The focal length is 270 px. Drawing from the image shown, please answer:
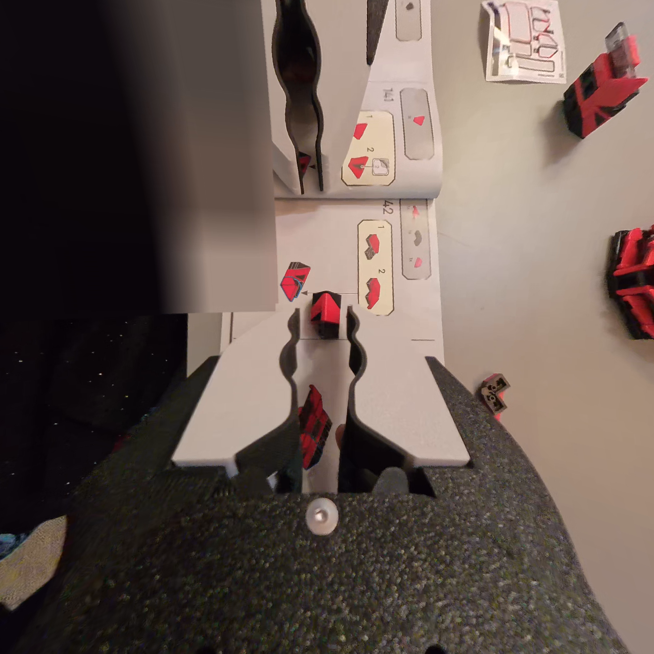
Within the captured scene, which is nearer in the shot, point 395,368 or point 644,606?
point 395,368

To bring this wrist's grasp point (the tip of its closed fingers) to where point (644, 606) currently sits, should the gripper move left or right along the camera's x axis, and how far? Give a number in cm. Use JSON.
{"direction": "right", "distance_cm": 15.8}

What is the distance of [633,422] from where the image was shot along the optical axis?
0.15 metres

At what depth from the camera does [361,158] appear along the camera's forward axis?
157 mm

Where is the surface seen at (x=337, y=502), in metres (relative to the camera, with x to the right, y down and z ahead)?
(0.002, 0.033, 0.052)

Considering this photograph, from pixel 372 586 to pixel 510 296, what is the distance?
0.16 m

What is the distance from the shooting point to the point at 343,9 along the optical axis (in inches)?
4.45

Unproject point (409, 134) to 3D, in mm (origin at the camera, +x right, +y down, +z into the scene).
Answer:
(48, -112, 160)

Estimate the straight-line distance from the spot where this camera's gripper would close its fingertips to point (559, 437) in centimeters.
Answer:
14.4

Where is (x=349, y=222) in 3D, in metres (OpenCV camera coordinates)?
(0.014, -0.063, 0.166)

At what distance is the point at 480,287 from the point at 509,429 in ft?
0.26

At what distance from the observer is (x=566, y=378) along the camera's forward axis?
0.499 ft

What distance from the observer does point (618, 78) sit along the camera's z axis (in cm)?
14.5

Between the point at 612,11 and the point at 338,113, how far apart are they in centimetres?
22.9

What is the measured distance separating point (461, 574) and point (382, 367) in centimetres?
5.3

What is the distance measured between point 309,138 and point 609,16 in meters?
0.23

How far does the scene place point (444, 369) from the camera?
89 millimetres

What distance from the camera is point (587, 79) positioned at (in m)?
0.16

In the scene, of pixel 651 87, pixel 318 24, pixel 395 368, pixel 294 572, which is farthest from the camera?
pixel 651 87

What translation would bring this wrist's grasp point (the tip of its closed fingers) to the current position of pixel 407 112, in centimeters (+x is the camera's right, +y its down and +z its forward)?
(5.0, -12.1, 2.1)

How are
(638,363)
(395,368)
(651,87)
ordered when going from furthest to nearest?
(651,87)
(638,363)
(395,368)

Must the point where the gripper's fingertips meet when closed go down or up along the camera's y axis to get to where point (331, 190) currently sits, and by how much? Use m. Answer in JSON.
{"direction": "up", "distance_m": 0.071}

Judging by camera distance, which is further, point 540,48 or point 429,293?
point 540,48

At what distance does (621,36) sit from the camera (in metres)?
0.14

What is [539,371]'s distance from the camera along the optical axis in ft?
0.50

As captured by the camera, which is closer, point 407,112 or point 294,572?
point 294,572

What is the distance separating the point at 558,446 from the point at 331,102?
209mm
